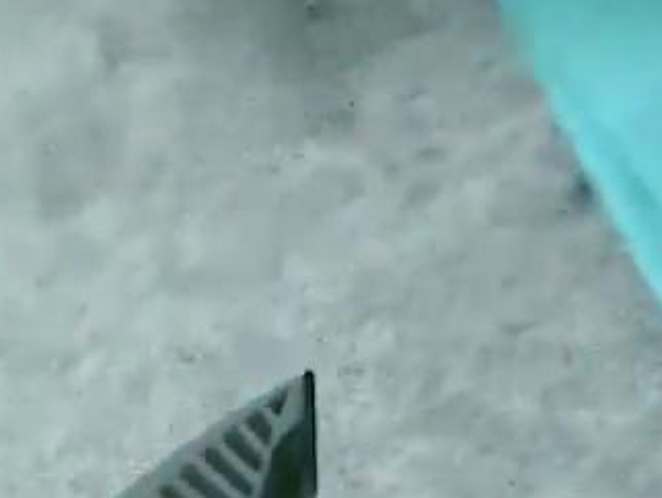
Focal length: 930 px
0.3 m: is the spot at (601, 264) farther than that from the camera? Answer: no
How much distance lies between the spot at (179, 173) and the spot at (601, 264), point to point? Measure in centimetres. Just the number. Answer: 8.3
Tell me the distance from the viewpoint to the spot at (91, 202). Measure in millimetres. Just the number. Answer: 168
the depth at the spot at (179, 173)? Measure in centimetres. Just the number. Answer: 16.6
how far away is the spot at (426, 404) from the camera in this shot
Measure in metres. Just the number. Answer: 0.194
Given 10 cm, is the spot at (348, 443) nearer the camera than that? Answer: no
